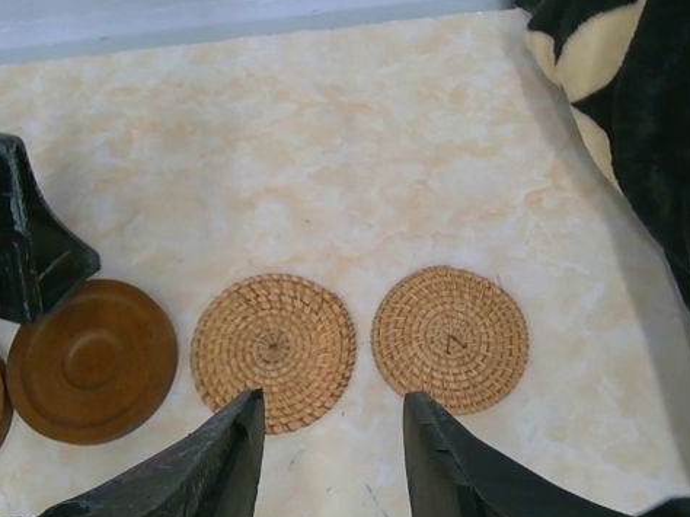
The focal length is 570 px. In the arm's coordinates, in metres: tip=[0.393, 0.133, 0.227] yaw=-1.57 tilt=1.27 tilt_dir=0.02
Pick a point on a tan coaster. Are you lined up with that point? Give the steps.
Tan coaster: at (450, 338)
Spot straight below the gripper: (363, 497)
Gap right in the image: about 0.057 m
Gap up in the image: about 0.096 m
Image right, in the arm's axes = (cos(yaw), sin(yaw)) = (cos(-1.57), sin(-1.57)) = (0.001, -1.000)
Image up, in the arm's axes = (-sin(yaw), cos(yaw)) = (1.000, 0.001)
Move = gap right * image right + gap up * image up = 0.057 * (0.001, -1.000) + 0.096 * (1.000, 0.001) = (0.096, -0.057) m
Goal = tip + move = (0.393, 0.133) + (0.096, -0.057) = (0.489, 0.076) m
Length of the move = sqrt(0.096^2 + (-0.057)^2) = 0.112 m
Lined up (within 0.02 m)? 0.112 >= 0.02, so no
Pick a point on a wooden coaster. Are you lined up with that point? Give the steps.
Wooden coaster: at (93, 367)
Spot straight below the gripper: (363, 497)
Gap right in the image: about -0.172 m
Gap up in the image: about 0.080 m
Image right, in the arm's axes = (cos(yaw), sin(yaw)) = (cos(-1.57), sin(-1.57)) = (0.001, -1.000)
Image up, in the arm's axes = (-sin(yaw), cos(yaw)) = (1.000, 0.001)
Move = gap right * image right + gap up * image up = -0.172 * (0.001, -1.000) + 0.080 * (1.000, 0.001) = (0.080, 0.172) m
Goal = tip + move = (0.393, 0.133) + (0.080, 0.172) = (0.473, 0.305) m
Length of the move = sqrt(0.080^2 + 0.172^2) = 0.190 m
Lined up (within 0.02 m)? 0.190 >= 0.02, so no
